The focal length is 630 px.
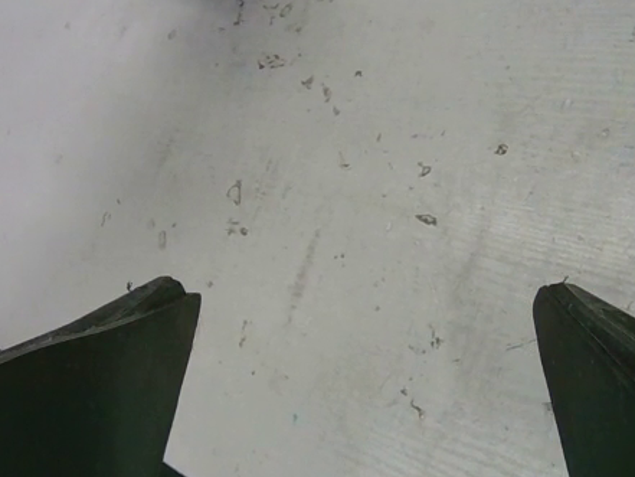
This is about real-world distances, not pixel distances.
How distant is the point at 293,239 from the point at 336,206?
30 millimetres

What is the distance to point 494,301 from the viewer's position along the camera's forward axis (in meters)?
0.25

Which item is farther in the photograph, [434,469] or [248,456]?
[248,456]

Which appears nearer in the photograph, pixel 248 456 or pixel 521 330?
pixel 521 330

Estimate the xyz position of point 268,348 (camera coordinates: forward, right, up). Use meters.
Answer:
(0.316, -0.023, -0.054)

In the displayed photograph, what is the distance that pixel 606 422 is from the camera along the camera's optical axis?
10.2 centimetres

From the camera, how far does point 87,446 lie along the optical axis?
10.0cm

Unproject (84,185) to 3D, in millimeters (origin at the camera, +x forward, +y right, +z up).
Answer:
(444, -159, 37)

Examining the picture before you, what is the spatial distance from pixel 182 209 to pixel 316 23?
0.13 meters

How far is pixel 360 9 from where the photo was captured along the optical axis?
13.04 inches

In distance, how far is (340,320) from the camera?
0.29m

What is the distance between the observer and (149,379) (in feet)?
0.41

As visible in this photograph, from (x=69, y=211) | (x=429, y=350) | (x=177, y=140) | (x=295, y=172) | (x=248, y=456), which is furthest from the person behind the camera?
(x=69, y=211)

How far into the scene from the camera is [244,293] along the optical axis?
0.33 metres

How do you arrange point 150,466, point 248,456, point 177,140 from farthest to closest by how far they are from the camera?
point 177,140
point 248,456
point 150,466

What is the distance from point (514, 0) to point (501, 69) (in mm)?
35

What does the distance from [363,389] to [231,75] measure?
0.681 feet

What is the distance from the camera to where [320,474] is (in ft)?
0.92

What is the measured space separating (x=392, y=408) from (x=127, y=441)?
0.17m

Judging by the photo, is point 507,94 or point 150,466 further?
point 507,94

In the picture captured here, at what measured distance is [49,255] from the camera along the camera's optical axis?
1.472 ft

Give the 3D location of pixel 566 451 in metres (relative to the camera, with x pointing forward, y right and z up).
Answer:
(0.125, 0.051, -0.044)
